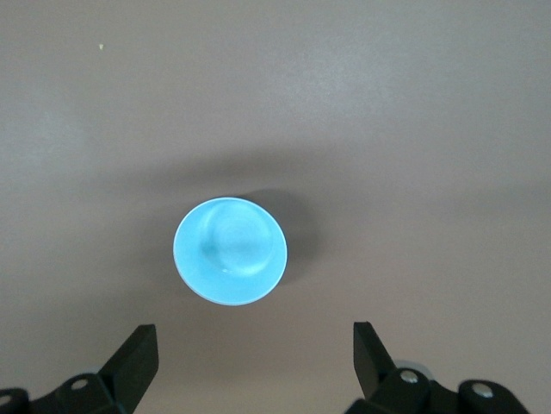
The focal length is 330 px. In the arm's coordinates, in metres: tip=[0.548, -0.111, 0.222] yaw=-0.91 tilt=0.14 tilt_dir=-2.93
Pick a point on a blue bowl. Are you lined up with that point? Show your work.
Blue bowl: pixel (230, 246)
Spot straight below the gripper: (278, 212)
Gap right in the picture: about -0.058 m
Gap up in the picture: about -0.041 m
Picture right, in the arm's axes = (cos(yaw), sin(yaw)) = (cos(-0.91), sin(-0.91)) = (0.614, -0.790)
Picture up, in the arm's axes = (-sin(yaw), cos(yaw)) = (0.790, 0.614)
Move = gap right * picture right + gap up * picture up = -0.058 * (0.614, -0.790) + (-0.041) * (0.790, 0.614) = (-0.068, 0.021) m
New position = tip + move = (0.548, -0.111) + (-0.068, 0.021) = (0.480, -0.090) m
Length of the move = sqrt((-0.068)^2 + 0.021^2) = 0.071 m
Lined up (within 0.02 m)? 0.071 >= 0.02, so no
